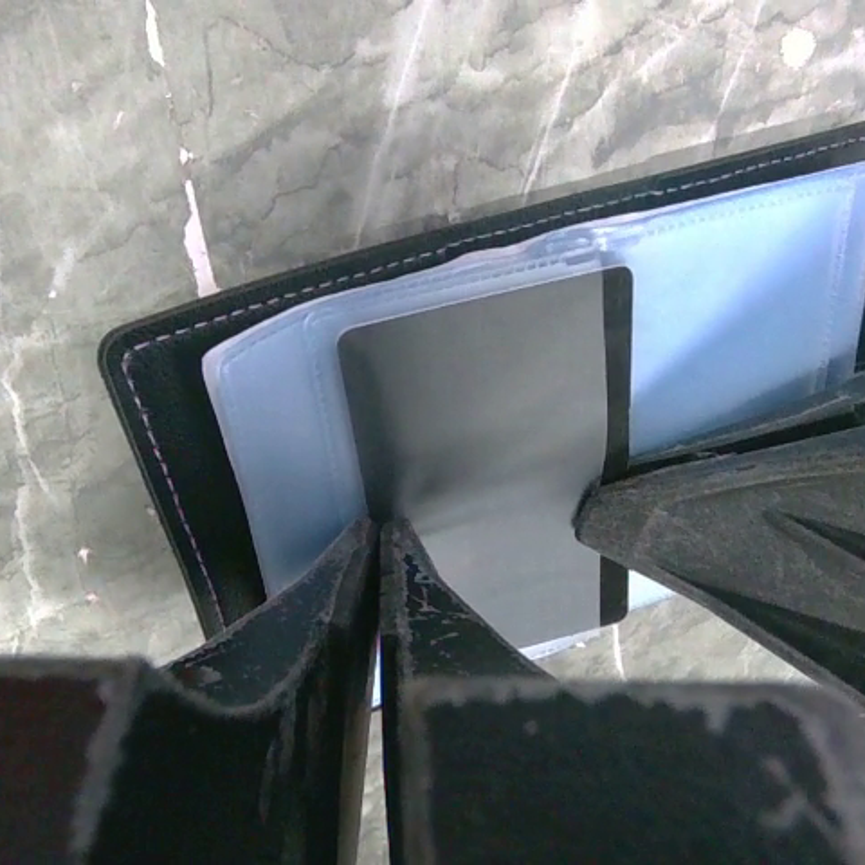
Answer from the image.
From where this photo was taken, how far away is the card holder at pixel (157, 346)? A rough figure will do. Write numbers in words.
twelve centimetres
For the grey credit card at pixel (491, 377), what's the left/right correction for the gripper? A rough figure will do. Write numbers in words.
two centimetres right
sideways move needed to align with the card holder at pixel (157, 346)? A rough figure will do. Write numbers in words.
three centimetres left
